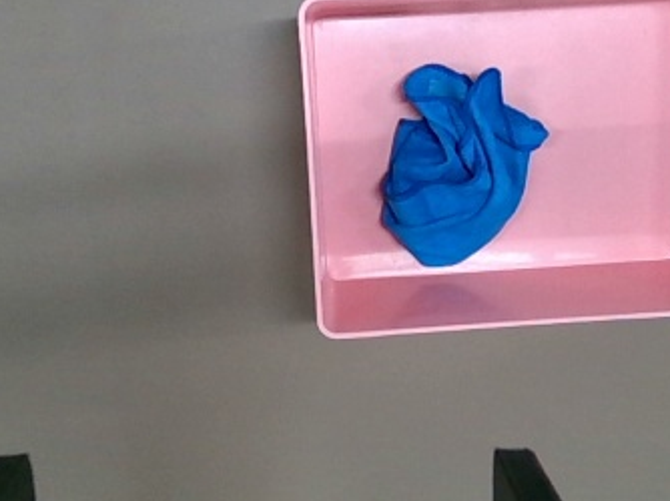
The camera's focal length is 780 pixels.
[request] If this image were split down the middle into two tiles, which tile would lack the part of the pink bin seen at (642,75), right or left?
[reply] Left.
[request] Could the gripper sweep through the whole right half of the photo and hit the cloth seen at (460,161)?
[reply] Yes.
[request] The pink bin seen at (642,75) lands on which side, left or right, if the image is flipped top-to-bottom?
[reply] Right.
